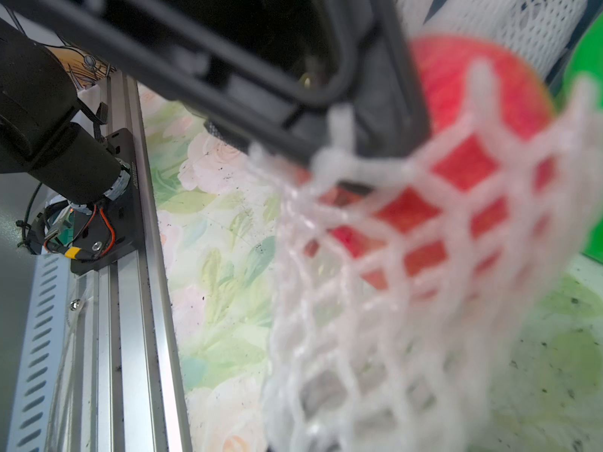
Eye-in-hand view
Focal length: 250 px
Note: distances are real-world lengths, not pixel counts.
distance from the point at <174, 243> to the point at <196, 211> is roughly 3.5 cm
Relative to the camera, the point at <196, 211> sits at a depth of 25.5 cm.
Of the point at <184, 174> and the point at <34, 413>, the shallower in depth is the point at <34, 413>.
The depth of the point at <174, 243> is 24.2 cm.
